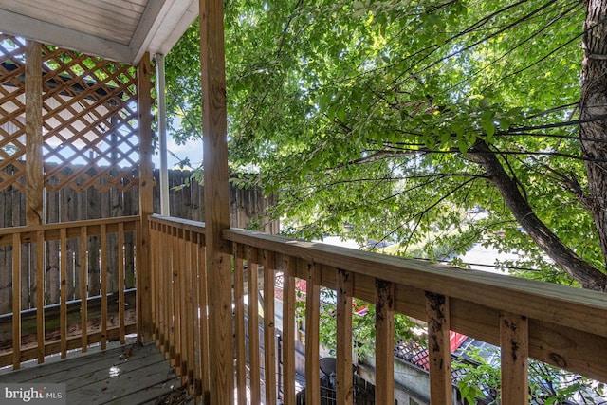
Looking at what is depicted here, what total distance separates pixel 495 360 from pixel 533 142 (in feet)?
6.70

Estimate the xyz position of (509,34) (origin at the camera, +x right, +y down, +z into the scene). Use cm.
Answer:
(198, -161, 280)

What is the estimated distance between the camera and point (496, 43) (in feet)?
9.59

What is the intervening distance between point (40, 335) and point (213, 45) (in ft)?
7.85

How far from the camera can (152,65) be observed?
279 cm

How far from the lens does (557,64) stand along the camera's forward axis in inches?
102

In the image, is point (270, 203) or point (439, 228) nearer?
point (439, 228)

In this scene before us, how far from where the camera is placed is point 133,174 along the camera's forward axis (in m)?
2.78

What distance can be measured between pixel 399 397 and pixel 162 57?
477 cm

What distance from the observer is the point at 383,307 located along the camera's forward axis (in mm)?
731

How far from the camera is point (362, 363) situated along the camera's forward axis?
4199mm

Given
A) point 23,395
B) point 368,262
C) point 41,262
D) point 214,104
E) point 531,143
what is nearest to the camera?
point 368,262

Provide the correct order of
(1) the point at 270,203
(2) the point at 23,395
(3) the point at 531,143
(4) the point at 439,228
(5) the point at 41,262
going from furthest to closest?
(1) the point at 270,203
(4) the point at 439,228
(3) the point at 531,143
(5) the point at 41,262
(2) the point at 23,395

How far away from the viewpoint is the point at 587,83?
62.0 inches

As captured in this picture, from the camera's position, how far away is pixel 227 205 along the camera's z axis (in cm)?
144

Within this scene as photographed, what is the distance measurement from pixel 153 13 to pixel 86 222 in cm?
163

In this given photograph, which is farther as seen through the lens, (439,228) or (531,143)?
(439,228)

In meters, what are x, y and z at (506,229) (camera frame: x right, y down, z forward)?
(2.05, 0.27, 2.94)

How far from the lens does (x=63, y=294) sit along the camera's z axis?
7.15 ft

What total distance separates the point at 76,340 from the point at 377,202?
2952 mm

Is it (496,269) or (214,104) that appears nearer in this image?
(214,104)

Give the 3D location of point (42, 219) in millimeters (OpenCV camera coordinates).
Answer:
(-1952, 128, 2176)

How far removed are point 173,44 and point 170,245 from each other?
1.66 meters
